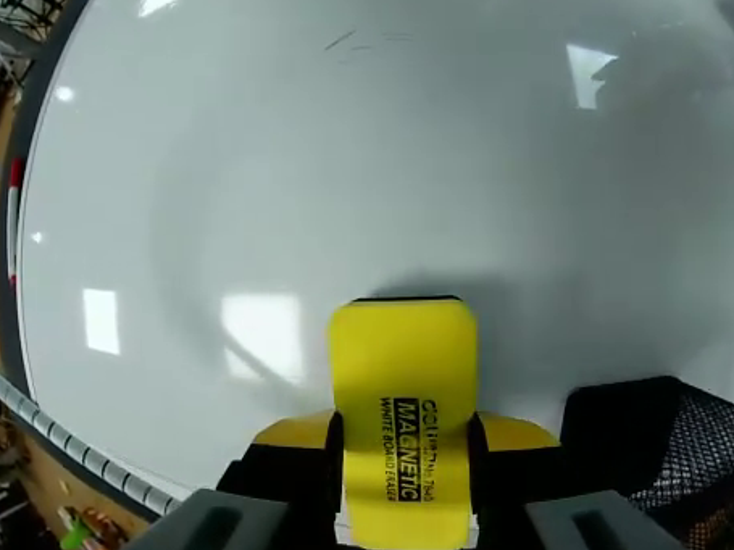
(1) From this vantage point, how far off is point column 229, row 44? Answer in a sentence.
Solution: As far as I can tell, point column 229, row 44 is 158 mm from the camera.
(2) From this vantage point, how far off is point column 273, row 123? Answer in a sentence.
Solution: As far as I can tell, point column 273, row 123 is 152 mm from the camera.
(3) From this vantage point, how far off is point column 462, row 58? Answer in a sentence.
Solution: As far as I can tell, point column 462, row 58 is 137 mm from the camera.
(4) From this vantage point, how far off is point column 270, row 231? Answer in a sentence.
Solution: As far as I can tell, point column 270, row 231 is 152 mm from the camera.
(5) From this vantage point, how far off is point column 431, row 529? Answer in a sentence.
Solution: As far as I can tell, point column 431, row 529 is 109 mm from the camera.
